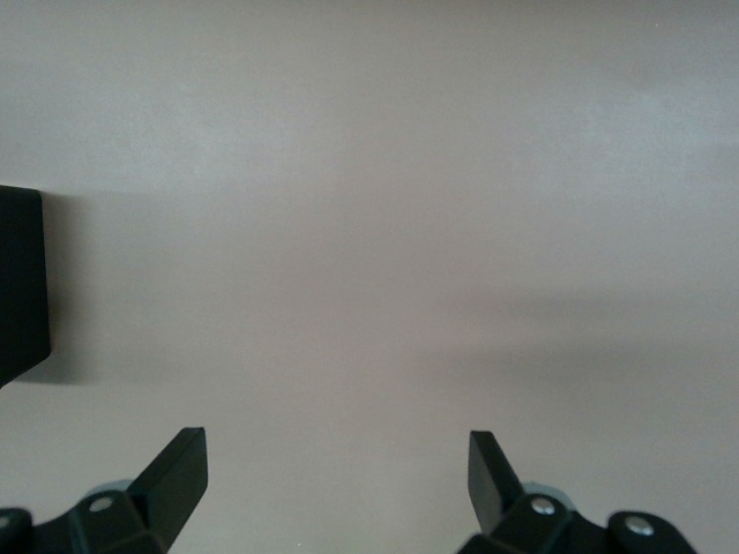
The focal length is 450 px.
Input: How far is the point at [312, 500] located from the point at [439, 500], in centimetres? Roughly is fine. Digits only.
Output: 17
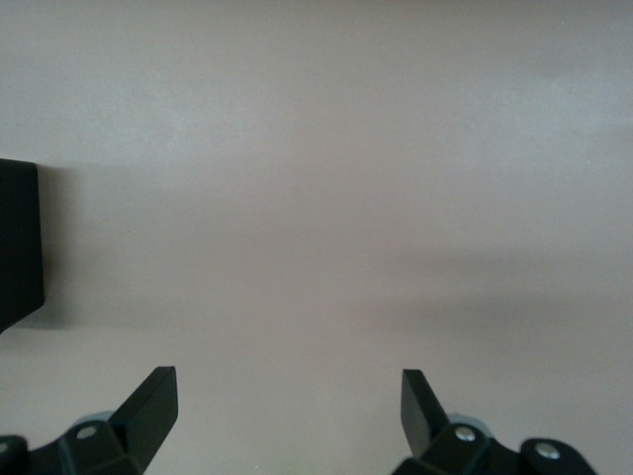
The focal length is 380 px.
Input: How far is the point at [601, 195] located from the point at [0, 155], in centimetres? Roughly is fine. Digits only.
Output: 88
